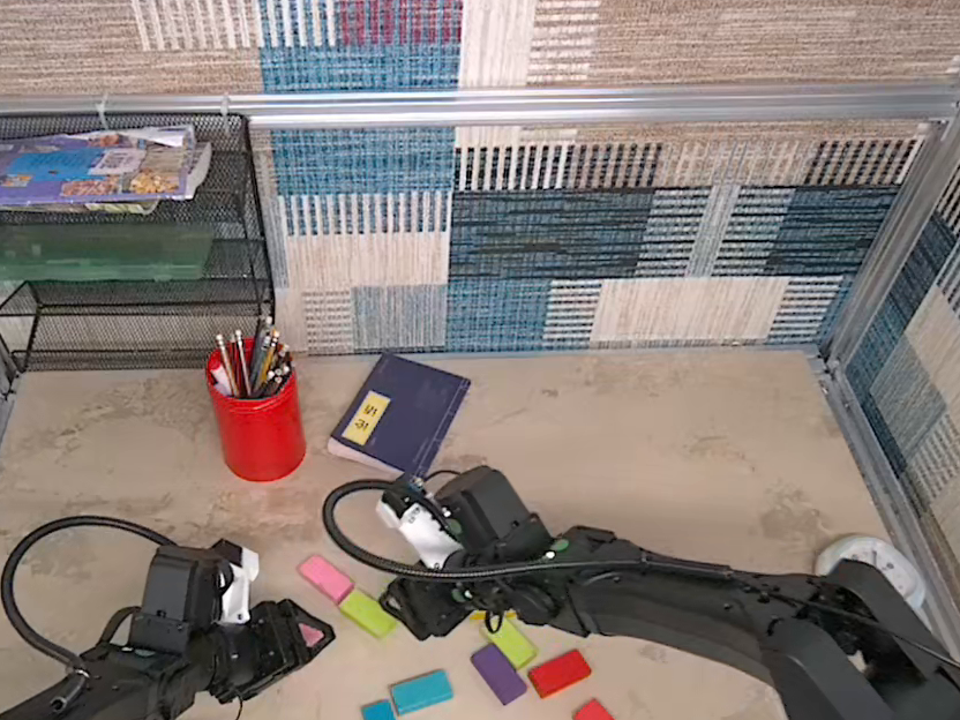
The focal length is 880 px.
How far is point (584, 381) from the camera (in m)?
1.21
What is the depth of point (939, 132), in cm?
98.8
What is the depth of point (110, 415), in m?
1.18
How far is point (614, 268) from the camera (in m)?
1.17
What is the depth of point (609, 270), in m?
1.18
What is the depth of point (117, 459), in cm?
114.3
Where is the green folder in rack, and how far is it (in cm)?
(8, 254), 101.7 cm
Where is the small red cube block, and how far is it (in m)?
(591, 717), 0.908 m
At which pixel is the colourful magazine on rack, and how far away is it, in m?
(96, 169), 0.845 m
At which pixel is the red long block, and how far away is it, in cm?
(569, 667), 93.6 cm
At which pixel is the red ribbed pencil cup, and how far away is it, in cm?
(262, 436), 108.1 cm
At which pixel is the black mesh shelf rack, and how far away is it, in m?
(79, 259), 0.953 m
